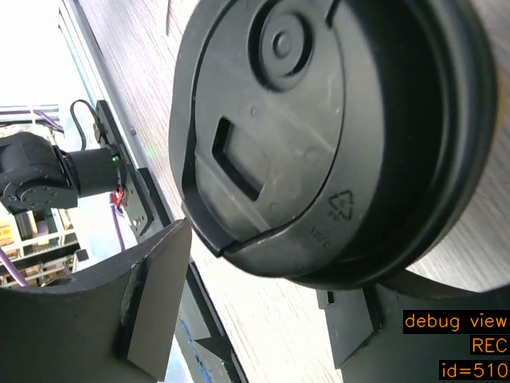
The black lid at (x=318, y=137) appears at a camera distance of 5.7 centimeters.
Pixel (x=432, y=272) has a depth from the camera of 15.1 centimeters.
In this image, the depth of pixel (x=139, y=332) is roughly 8.7 centimeters.
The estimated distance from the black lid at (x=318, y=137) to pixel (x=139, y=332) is 7.3 centimeters.
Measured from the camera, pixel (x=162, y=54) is 30.1 centimeters away.
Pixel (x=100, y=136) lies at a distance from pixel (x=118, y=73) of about 10.5 centimeters.
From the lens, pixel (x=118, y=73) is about 39.4 centimeters away.
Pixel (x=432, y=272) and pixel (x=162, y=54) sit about 28.9 centimeters from each other.
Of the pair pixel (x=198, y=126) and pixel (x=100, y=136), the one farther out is pixel (x=100, y=136).
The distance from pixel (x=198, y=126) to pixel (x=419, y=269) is 13.2 centimeters.
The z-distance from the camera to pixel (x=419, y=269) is 15.6 centimeters.
